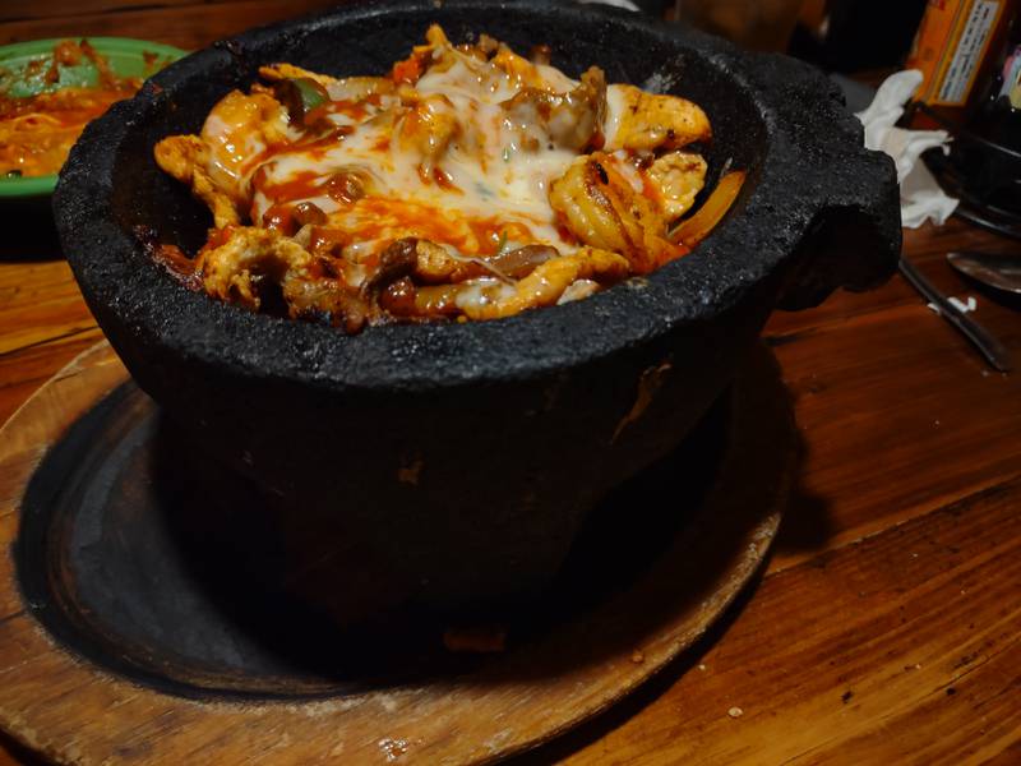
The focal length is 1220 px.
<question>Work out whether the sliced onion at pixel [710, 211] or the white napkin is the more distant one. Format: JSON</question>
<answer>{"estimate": "white napkin"}</answer>
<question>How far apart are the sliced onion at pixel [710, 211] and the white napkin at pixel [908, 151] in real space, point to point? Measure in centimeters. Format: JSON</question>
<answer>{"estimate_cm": 21.2}</answer>
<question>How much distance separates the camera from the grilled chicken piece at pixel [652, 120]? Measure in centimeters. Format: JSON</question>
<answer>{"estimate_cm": 32.7}</answer>
